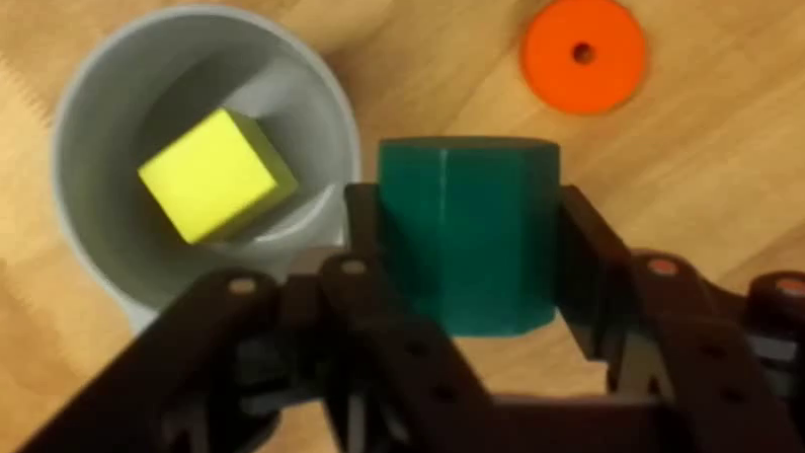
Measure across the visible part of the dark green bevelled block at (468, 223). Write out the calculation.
Physical span ≈ 4.0 cm
Opposite edges: (468, 138), (468, 335)
Span in pixels = 335 − 138 = 197 px
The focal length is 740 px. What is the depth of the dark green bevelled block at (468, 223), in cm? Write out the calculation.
Distance from the camera = focal length × physical span ÷ span in pixels = 740 × 4.0 ÷ 197 = 15.0 cm
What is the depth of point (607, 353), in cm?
13.5
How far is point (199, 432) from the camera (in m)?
0.100
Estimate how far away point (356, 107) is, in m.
0.249
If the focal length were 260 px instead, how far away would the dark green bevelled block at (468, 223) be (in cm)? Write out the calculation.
Distance from the camera = focal length × physical span ÷ span in pixels = 260 × 4.0 ÷ 197 = 5.3 cm
